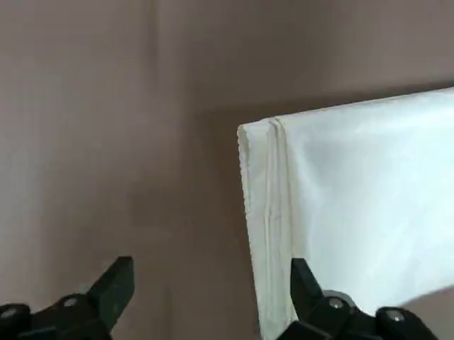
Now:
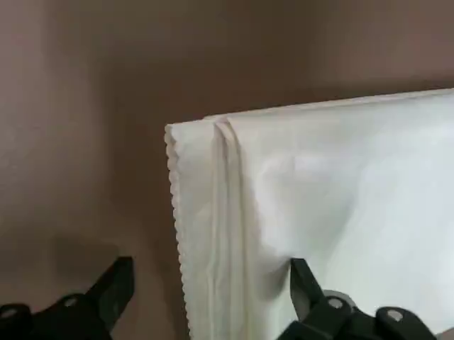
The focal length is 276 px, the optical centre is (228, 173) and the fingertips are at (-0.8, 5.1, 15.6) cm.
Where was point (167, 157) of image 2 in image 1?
[238, 144]
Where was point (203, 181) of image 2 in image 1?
[262, 158]
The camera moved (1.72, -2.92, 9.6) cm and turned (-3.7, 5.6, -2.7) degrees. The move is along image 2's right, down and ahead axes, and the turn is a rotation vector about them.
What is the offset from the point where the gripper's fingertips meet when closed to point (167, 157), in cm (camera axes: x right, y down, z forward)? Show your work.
Same point in image 1: (238, 144)
Lens distortion: small
Corrected for the turn = (238, 144) rotated by (3.7, -5.6, 2.7) degrees = (213, 126)
Parallax in x = 213 − 167 = 46 px
Pixels from centre = 213 − 228 = -15 px
Depth = (focal length × move right − pixels from centre × move ahead) / parallax = (276 × 1.72 − (-15) × 9.6) / 46 = (474.72 − (-144)) / 46 = 618.72 / 46 = 13.5 cm
Right of the camera = (x − centre x) × depth / focal length = (167 − 228) × 13.5 / 276 = -3.0 cm
Down from the camera = (y − centre y) × depth / focal length = (157 − 173) × 13.5 / 276 = -0.8 cm
From the fingertips = (right, down, depth) − fingertips = (-3.0, -0.8, 13.5) − (-0.8, 5.1, 15.6) = (-2.2, -5.9, -2.1) cm
Would the fingertips close on that exact spot? no
